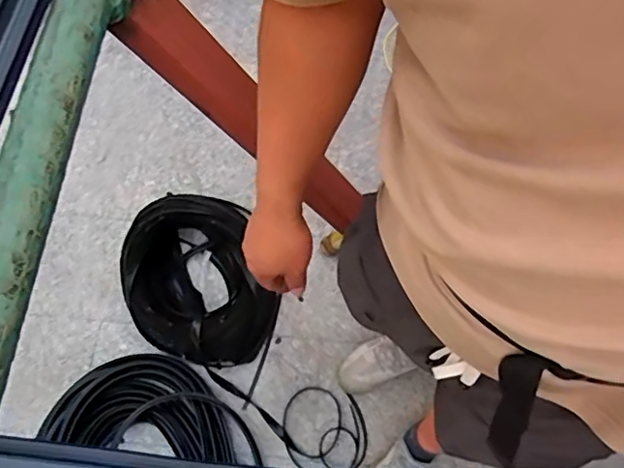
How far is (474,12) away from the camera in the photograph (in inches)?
9.33

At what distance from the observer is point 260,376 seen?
1417 mm

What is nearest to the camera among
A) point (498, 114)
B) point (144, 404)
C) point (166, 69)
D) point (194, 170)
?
point (498, 114)

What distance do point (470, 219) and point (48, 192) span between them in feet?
1.071

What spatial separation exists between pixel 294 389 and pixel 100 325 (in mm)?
547

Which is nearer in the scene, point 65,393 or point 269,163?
point 269,163

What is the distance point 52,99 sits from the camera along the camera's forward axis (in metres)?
0.469

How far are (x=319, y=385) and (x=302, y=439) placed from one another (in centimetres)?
13.6

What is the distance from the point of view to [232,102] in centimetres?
70.8

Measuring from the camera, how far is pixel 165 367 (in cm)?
142.3

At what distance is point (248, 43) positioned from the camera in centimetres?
185.0

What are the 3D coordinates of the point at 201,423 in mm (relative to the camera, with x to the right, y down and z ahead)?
(-272, 467, 1369)

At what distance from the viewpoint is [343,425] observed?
1.368m

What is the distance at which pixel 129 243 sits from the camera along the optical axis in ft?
4.644

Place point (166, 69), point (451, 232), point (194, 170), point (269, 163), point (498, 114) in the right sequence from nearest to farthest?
point (498, 114), point (451, 232), point (269, 163), point (166, 69), point (194, 170)

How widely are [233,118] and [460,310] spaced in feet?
1.361

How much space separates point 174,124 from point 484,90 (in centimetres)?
159.2

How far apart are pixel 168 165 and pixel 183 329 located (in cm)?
55.2

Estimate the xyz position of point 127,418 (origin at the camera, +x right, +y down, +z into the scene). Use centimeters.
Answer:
(-44.3, 44.2, 133.0)

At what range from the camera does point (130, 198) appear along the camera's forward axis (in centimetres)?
163.0

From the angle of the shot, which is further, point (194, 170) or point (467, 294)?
point (194, 170)

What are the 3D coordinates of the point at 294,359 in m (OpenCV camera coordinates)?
(-0.045, 0.324, 1.433)

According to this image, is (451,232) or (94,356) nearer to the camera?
(451,232)
